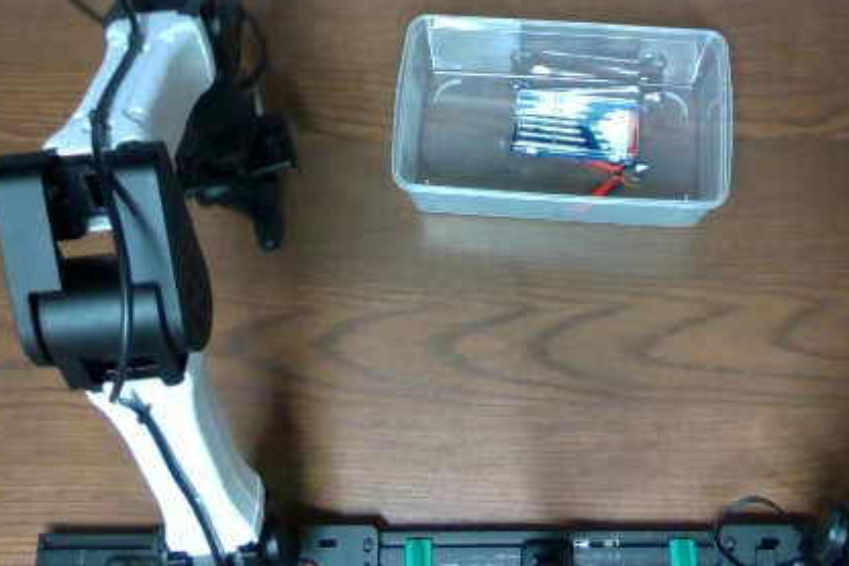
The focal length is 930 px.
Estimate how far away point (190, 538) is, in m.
0.648
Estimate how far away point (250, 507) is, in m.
0.678
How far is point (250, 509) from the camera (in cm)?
67.7
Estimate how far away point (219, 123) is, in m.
0.758
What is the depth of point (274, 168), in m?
0.819
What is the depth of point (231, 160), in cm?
79.7
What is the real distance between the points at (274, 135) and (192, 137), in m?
0.082
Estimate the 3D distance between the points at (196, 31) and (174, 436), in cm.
27.2
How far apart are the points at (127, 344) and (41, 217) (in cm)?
8.3
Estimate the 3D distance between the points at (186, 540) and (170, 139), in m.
0.282
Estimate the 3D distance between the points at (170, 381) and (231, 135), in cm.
28.5
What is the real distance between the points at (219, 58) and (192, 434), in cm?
27.5
